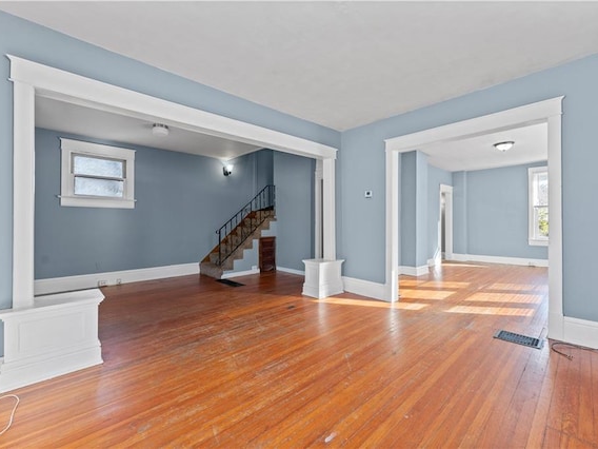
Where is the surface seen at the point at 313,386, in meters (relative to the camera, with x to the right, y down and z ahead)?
(0.11, 1.17, 2.09)

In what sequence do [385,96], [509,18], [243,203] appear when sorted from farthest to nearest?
[243,203] > [385,96] > [509,18]

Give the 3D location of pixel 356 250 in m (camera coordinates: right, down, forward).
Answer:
(0.96, 0.43, 4.78)

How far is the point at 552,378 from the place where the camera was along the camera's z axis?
214 centimetres

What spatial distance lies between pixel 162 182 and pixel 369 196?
14.8 ft

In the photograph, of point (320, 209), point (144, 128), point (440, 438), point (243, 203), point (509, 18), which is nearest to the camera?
point (440, 438)

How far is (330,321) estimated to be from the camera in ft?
11.2

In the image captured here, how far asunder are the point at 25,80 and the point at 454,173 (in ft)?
32.2

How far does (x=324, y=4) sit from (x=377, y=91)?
61.9 inches

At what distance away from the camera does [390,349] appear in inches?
106

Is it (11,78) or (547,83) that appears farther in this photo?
(547,83)

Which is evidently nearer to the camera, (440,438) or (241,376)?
(440,438)

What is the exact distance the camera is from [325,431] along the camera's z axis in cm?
163

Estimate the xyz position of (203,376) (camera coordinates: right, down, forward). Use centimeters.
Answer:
(-74, 118, 225)

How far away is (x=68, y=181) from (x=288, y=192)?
430 centimetres

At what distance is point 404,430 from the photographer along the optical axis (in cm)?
163

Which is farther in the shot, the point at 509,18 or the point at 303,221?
the point at 303,221

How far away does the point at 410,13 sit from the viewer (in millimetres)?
2140

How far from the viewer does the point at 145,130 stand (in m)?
5.03

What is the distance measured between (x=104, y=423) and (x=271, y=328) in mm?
1726

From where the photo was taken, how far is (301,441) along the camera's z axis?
1560 millimetres

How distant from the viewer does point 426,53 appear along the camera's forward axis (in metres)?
2.66

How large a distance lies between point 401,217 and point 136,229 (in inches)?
230
